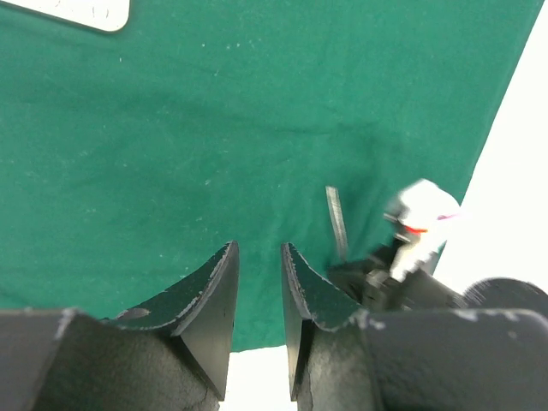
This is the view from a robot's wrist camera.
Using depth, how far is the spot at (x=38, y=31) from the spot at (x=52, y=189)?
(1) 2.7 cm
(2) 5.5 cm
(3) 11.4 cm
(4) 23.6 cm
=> 3
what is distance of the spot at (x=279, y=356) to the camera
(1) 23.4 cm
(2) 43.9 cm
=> 2
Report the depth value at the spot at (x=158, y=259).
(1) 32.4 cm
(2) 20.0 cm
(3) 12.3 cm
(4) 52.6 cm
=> 1
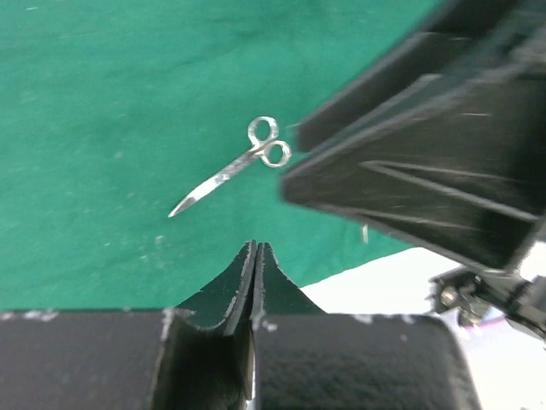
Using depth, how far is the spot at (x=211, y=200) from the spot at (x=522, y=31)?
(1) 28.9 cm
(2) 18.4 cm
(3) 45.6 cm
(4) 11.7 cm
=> 1
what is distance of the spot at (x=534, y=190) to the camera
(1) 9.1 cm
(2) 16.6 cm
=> 1
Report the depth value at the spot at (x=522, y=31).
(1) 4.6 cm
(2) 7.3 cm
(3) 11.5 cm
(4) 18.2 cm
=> 2
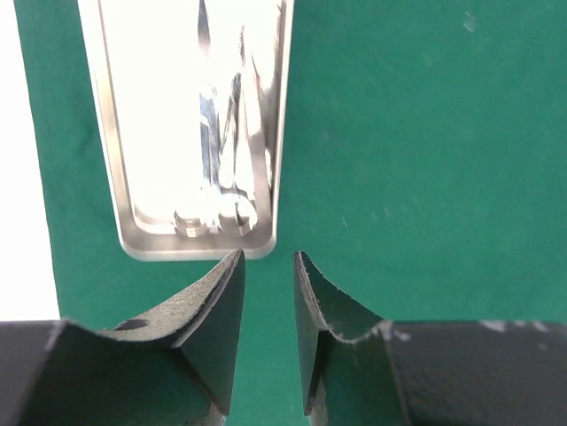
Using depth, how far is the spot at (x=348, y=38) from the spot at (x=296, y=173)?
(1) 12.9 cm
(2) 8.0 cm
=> 2
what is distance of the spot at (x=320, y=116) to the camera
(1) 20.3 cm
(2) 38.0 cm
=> 1
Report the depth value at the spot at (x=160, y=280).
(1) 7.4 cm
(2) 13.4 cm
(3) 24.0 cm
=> 3
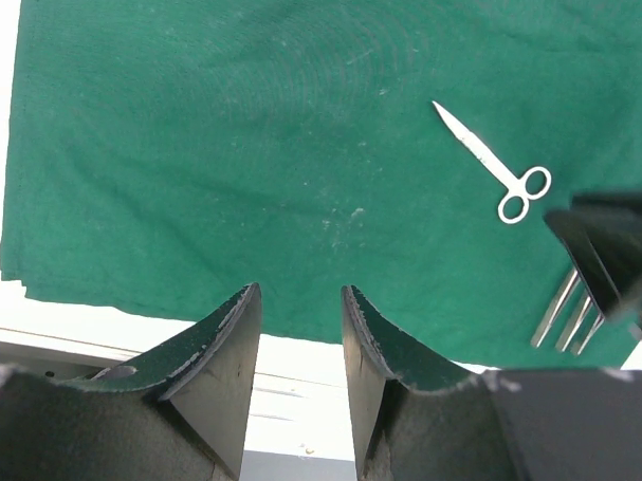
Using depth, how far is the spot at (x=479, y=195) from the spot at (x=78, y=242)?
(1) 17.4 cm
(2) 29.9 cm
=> 2
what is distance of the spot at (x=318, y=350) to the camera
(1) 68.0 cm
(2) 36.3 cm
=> 2
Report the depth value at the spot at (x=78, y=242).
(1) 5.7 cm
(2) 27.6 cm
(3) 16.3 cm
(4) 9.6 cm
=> 2
